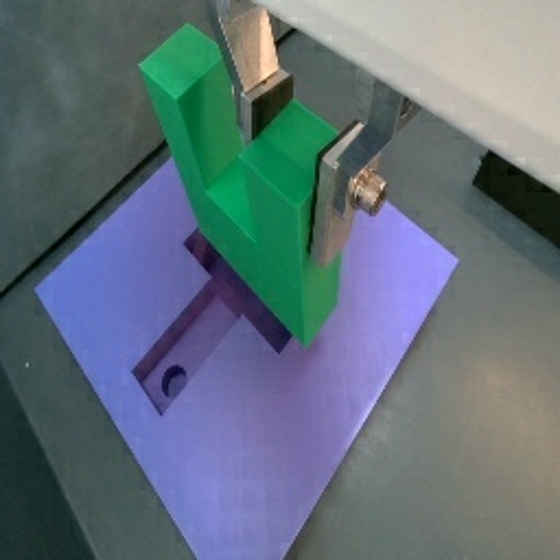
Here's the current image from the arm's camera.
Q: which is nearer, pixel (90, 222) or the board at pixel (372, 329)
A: The board at pixel (372, 329)
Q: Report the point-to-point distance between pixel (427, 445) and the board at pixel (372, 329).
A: 8.5 cm
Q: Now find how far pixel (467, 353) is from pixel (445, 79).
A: 26.4 cm
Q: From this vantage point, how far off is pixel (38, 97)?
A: 31.9 cm
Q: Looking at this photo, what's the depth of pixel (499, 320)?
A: 29.1 cm
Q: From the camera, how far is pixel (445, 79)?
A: 6.2 cm
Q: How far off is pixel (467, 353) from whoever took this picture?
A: 28.2 cm
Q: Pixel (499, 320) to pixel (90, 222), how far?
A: 39.4 cm
